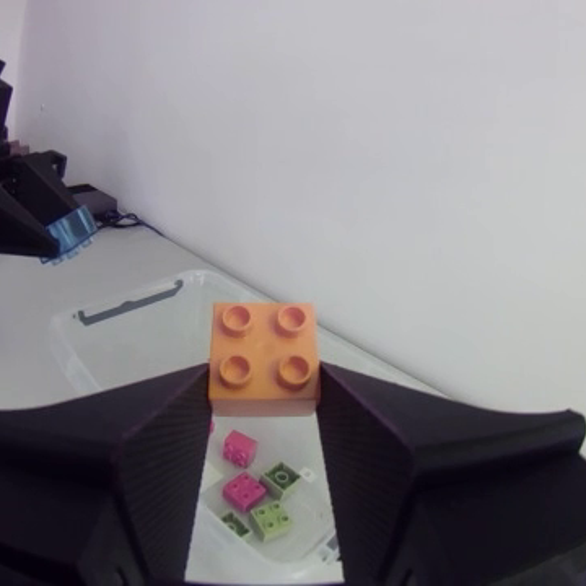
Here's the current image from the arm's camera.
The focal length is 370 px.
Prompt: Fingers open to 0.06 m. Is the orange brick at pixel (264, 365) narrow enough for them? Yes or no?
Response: Yes.

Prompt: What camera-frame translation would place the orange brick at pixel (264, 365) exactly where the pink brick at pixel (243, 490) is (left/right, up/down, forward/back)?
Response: 0.025 m to the left, 0.187 m down, 0.218 m forward.

